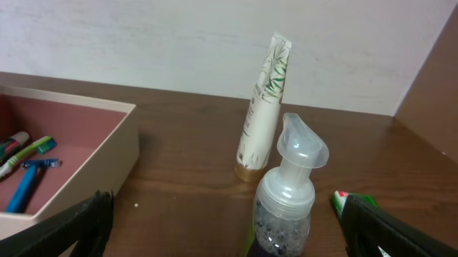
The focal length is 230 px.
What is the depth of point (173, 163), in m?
0.367
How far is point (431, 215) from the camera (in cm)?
34.5
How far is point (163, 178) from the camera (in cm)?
33.6
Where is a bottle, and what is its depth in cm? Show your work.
Location: (285, 192)
Edges: (260, 182), (314, 196)
Apparent size = √((314 - 260)² + (196 - 182)²) = 56 px
Real size ≈ 4.1 cm
Depth = focal length · real size / apparent size = 230 · 4.1 / 56 = 16.8 cm
